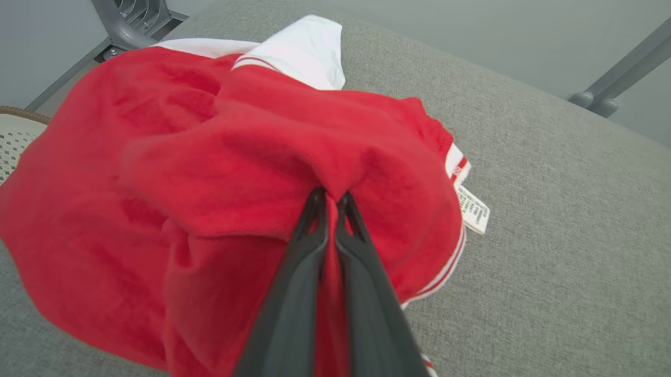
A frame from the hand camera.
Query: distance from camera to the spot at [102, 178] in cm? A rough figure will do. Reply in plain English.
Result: 15 cm, roughly.
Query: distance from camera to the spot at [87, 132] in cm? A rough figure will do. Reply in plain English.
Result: 17 cm, roughly.
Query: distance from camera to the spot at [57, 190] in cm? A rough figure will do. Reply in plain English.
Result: 14 cm, roughly.
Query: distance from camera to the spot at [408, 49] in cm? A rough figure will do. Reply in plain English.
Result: 28 cm, roughly.
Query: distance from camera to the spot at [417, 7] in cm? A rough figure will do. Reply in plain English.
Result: 47 cm, roughly.
